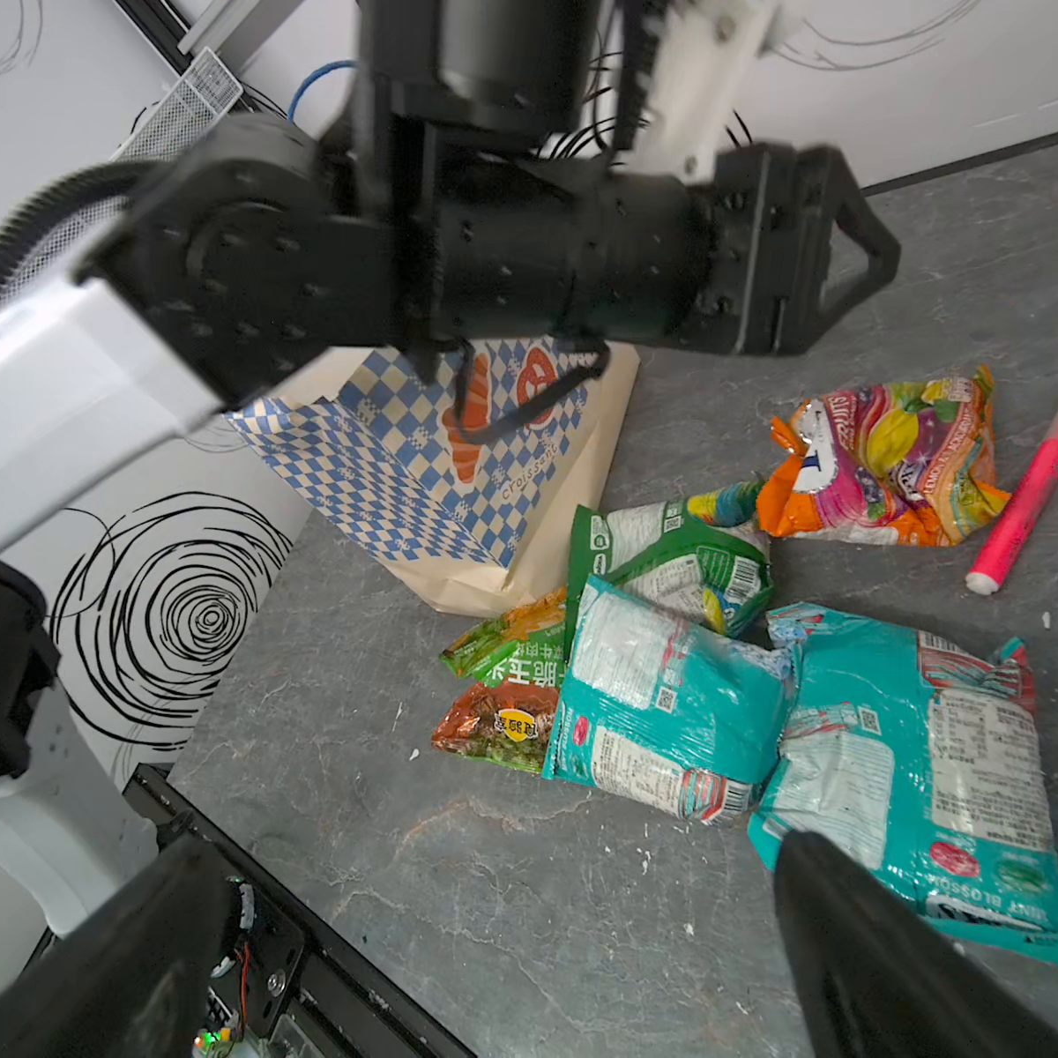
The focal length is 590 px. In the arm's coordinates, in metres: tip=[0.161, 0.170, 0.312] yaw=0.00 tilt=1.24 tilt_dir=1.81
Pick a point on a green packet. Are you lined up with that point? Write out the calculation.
Green packet: pixel (683, 553)
Spot straight below the gripper: (839, 990)
Error right in the image ≈ -0.010 m
Error up in the image ≈ 0.218 m
Image right, in the arm's axes = (cos(yaw), sin(yaw)) = (cos(0.00), sin(0.00)) = (1.000, 0.000)
Image up, in the arm's axes = (-sin(yaw), cos(yaw)) = (0.000, 1.000)
Move = error right × image right + error up × image up = -0.010 × (1.000, 0.000) + 0.218 × (0.000, 1.000) = (-0.010, 0.218) m
Goal = tip + move = (0.161, 0.170) + (-0.010, 0.218) = (0.151, 0.388) m
Length of the move = √((-0.010)² + 0.218²) = 0.218 m
Lined up (within 0.02 m)? 0.218 ≥ 0.02, so no
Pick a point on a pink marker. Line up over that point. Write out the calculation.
Pink marker: pixel (1018, 519)
Spot straight below the gripper: (839, 990)
Error right in the image ≈ 0.166 m
Error up in the image ≈ 0.196 m
Image right, in the arm's axes = (cos(yaw), sin(yaw)) = (cos(0.00), sin(0.00)) = (1.000, 0.000)
Image up, in the arm's axes = (-sin(yaw), cos(yaw)) = (0.000, 1.000)
Move = error right × image right + error up × image up = 0.166 × (1.000, 0.000) + 0.196 × (0.000, 1.000) = (0.166, 0.196) m
Goal = tip + move = (0.161, 0.170) + (0.166, 0.196) = (0.327, 0.366) m
Length of the move = √(0.166² + 0.196²) = 0.257 m
Lined up already (within 0.02 m)? 0.257 ≥ 0.02, so no
